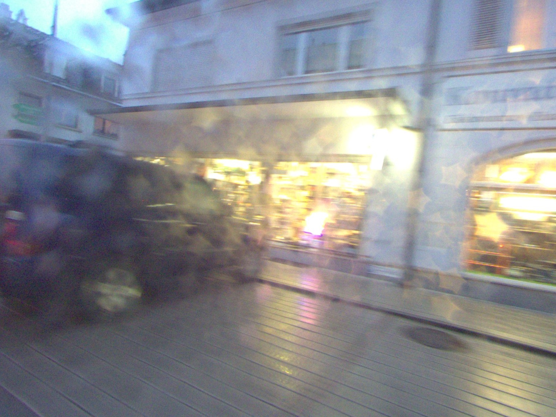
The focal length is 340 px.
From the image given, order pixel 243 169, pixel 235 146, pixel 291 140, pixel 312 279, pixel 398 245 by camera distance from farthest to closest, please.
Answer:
pixel 243 169 → pixel 235 146 → pixel 291 140 → pixel 398 245 → pixel 312 279

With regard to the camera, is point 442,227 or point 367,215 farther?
point 367,215

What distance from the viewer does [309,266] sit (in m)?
8.27

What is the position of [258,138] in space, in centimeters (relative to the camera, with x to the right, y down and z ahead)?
(-53, -183, 936)

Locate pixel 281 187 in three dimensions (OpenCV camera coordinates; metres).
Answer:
(0.11, -0.57, 9.56)

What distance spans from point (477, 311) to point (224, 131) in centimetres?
756

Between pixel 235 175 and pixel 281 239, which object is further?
pixel 235 175

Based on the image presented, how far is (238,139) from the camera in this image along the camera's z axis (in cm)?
969

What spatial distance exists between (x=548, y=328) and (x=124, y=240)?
19.7ft

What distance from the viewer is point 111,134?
23642 mm

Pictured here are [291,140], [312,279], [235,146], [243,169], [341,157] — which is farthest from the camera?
[243,169]

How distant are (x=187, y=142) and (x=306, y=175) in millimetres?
4153

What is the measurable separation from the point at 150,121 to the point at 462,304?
9950 mm

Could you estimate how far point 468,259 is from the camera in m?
7.11

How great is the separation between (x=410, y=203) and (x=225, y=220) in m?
4.15

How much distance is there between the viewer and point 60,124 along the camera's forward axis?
820 inches

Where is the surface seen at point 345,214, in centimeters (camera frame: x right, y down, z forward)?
(161, 15, 808)

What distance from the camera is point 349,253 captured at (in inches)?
314

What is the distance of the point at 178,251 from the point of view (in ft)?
15.0

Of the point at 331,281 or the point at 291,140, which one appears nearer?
the point at 331,281

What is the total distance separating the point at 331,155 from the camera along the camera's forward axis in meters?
8.25

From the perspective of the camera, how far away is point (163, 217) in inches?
166

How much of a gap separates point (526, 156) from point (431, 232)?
7.23 ft
